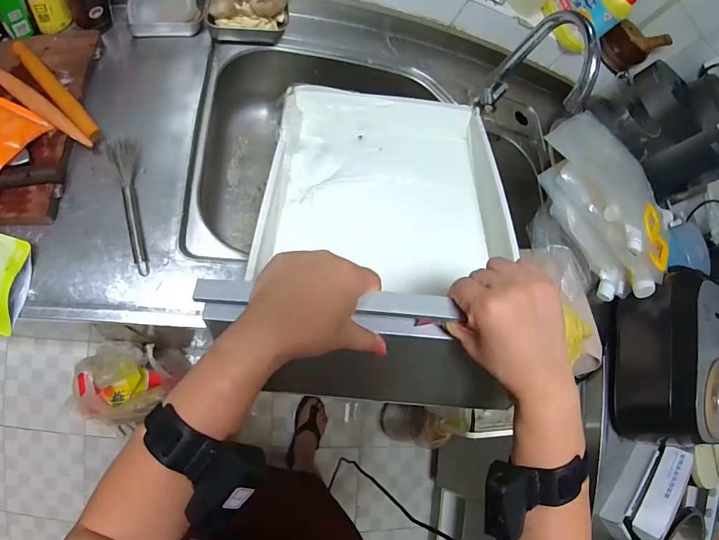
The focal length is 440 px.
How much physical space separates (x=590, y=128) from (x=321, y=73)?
51.4 cm

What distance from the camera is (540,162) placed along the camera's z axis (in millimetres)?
797

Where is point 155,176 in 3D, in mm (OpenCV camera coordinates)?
(-271, -136, 544)

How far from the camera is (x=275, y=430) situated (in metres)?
1.26

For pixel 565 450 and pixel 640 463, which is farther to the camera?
pixel 640 463

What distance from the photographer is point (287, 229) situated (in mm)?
578

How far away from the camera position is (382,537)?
1.28m

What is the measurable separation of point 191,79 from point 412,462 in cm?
130.1

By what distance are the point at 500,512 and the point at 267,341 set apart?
0.711 ft

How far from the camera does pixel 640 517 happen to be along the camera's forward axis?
0.56 m

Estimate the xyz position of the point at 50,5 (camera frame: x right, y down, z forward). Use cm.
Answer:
(-44.1, -44.2, 46.1)

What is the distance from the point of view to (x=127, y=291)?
496 mm

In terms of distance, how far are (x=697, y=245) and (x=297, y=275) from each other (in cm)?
89.1

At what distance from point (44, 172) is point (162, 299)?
0.23m

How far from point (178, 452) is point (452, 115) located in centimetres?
66.4

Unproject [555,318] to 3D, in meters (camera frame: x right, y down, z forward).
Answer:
(0.154, 0.032, 0.317)

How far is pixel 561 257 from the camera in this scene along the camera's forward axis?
29.40 inches

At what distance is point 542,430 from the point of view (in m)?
0.30

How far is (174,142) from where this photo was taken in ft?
1.86
